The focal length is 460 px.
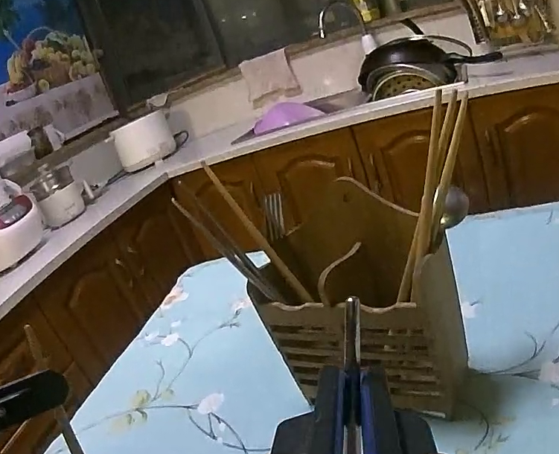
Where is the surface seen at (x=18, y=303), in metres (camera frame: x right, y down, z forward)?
(-0.660, 0.175, 1.004)

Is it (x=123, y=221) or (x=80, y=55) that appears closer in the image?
(x=123, y=221)

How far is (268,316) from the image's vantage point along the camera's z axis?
34.6 centimetres

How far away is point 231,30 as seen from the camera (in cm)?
190.2

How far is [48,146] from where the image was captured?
67.70 inches

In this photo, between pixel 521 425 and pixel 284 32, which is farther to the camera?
pixel 284 32

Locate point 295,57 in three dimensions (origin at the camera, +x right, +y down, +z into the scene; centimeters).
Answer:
(5.0, -66.1, 170.5)

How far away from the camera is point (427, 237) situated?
0.926 feet

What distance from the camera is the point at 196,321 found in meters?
0.59

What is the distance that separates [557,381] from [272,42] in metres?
1.84

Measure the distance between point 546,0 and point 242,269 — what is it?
145.6cm

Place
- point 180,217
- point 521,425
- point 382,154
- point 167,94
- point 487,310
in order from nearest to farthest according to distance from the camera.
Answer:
point 521,425
point 487,310
point 382,154
point 180,217
point 167,94

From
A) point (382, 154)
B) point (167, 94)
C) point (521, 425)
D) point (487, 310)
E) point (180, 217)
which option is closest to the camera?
point (521, 425)

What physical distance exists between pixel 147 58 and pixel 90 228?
118.4 centimetres

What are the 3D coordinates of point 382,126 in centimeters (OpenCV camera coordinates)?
(28.0, -27.9, 122.2)

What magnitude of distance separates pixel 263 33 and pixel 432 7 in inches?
29.21

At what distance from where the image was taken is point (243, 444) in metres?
0.36

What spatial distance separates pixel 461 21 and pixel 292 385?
1.44 metres

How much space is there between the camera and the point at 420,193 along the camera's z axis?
1.26m

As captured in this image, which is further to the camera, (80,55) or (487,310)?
(80,55)

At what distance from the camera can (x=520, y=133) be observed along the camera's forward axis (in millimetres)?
1081

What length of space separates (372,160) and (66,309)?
37.16 inches

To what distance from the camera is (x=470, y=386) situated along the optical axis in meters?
0.32
